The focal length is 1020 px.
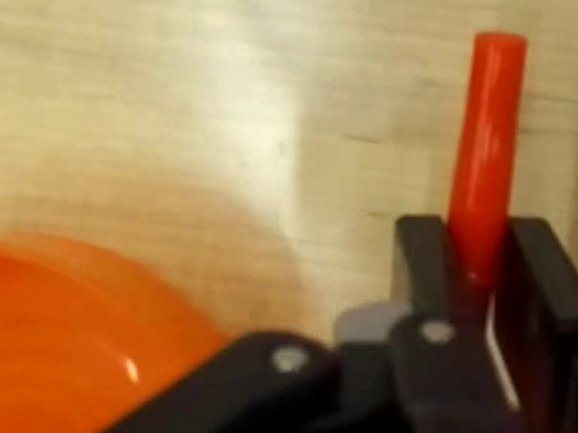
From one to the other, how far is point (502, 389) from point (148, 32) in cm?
12.2

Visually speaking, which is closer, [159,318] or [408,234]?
[408,234]

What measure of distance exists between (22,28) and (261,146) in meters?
0.06

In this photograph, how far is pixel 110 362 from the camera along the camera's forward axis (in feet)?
0.72

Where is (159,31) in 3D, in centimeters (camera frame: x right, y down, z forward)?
(-2.6, -3.8, 20.6)

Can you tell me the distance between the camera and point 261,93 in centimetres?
20.6

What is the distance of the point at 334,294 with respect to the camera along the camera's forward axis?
0.21 metres

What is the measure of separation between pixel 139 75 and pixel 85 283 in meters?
0.05

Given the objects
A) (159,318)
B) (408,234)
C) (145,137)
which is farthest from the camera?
(145,137)

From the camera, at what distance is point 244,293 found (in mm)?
217

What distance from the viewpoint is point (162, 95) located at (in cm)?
20.9

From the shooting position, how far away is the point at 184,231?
215mm

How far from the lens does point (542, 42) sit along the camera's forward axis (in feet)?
0.64

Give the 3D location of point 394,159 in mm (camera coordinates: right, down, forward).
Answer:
(21, -12, 206)

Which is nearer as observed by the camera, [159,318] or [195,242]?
[159,318]

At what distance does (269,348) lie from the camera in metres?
0.12

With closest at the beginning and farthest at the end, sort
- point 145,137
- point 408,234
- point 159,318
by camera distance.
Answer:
point 408,234
point 159,318
point 145,137

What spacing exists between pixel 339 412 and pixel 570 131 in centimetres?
10.2

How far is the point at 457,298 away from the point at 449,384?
2.6cm

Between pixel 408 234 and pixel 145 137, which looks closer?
pixel 408 234

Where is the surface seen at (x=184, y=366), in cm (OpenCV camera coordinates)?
(-1.9, 2.7, 18.2)

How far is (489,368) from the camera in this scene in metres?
0.12

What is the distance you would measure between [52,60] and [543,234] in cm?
10.9
